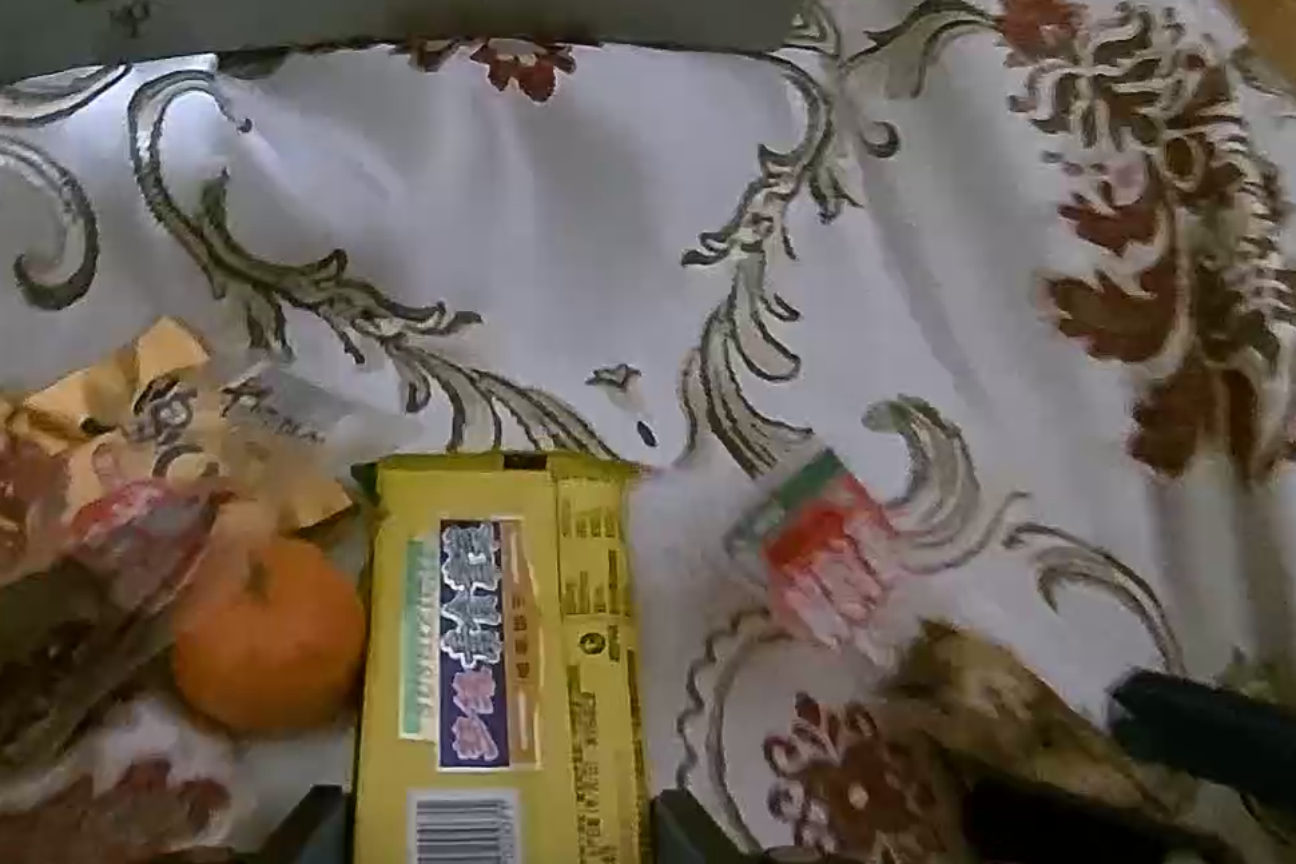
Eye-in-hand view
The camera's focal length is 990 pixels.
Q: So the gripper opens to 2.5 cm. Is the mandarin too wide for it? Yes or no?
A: yes
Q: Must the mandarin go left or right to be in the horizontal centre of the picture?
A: right
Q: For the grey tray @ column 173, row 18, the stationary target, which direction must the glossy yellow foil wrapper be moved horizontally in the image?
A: left
